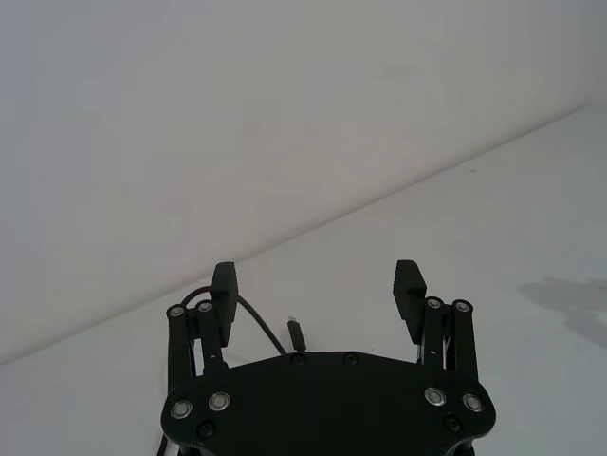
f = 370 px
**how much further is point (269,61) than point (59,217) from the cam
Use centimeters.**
approximately 6.5cm

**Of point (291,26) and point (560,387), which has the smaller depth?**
point (560,387)

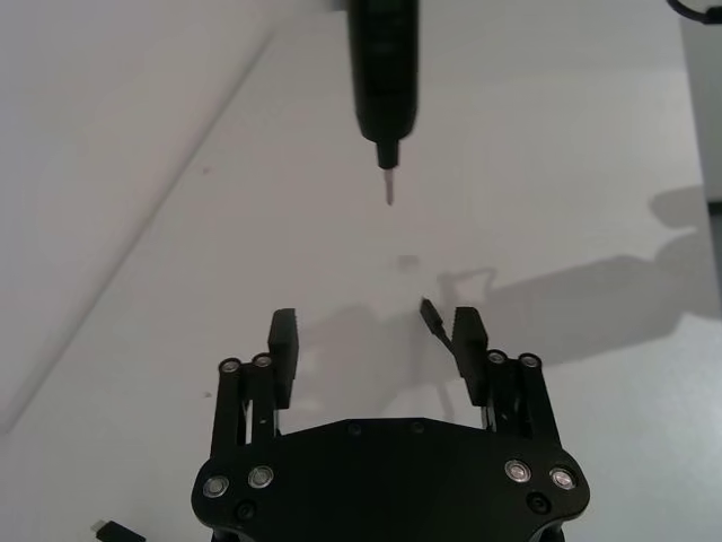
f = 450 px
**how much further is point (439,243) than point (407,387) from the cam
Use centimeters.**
approximately 6.4cm

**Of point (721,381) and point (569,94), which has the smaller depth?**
point (721,381)

